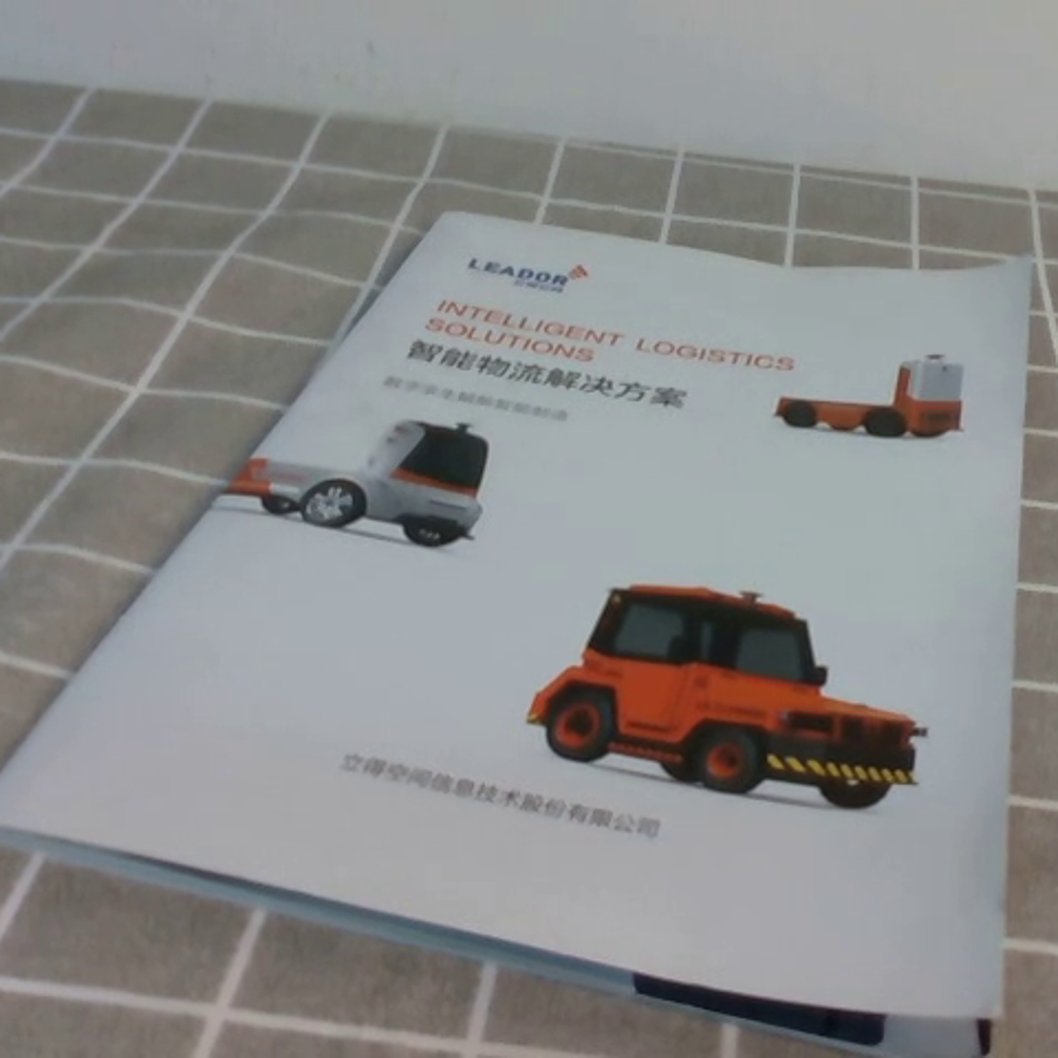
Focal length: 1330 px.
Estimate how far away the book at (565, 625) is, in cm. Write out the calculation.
Physical size: about 22.1 cm
Endpoints: (144, 592), (1010, 660)
Size in the image = sqrt((1010 - 144)^2 + (660 - 592)^2) = 869 px
Distance = focal length * physical size / size in the image = 1330 * 22.1 / 869 = 33.8 cm
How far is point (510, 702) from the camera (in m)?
0.317
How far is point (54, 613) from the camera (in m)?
0.334
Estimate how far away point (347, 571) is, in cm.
34.7
